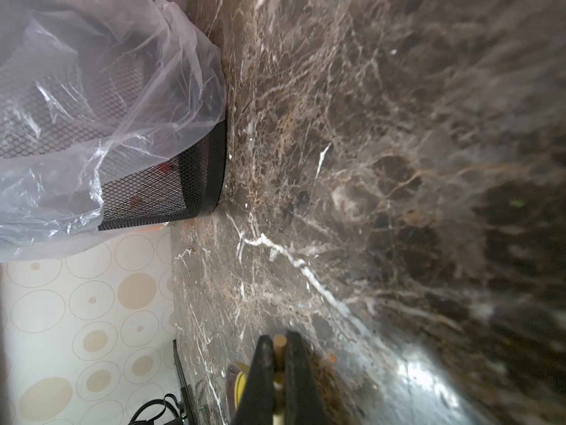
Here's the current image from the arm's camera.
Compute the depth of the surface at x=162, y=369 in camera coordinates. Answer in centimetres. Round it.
78 cm.
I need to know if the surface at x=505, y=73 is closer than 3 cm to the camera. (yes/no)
No.
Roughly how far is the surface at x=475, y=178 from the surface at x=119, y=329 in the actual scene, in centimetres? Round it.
91 cm.
